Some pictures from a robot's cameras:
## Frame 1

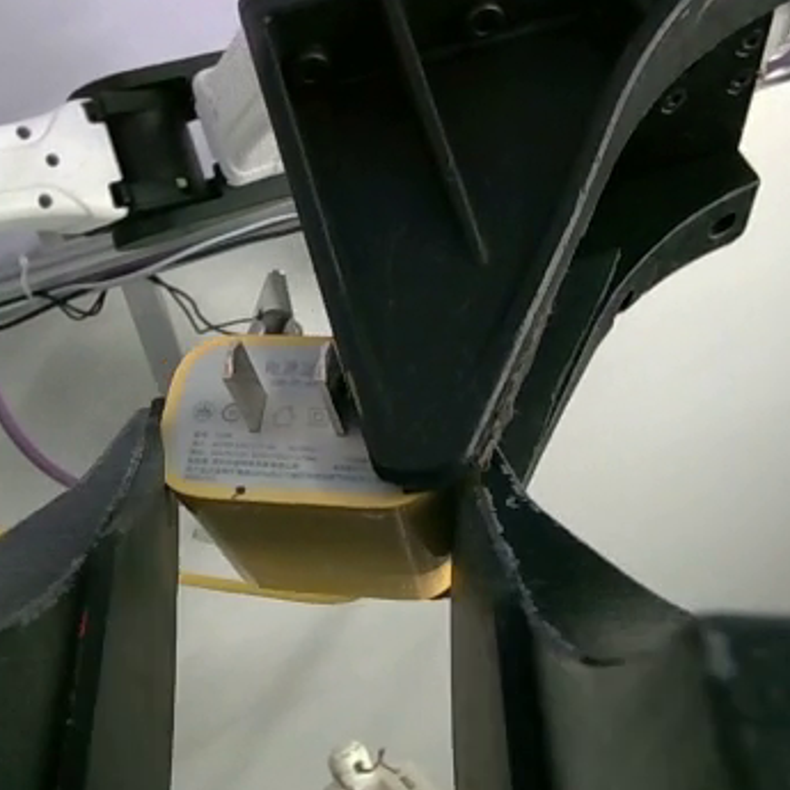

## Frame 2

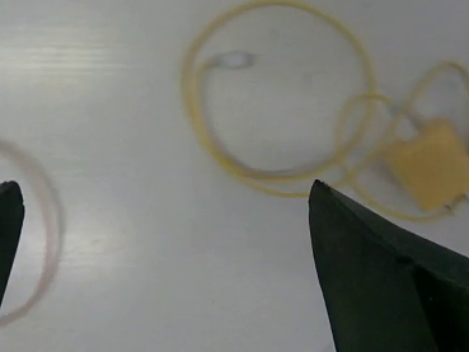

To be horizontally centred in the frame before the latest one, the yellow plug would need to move right.
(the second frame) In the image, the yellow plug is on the right.
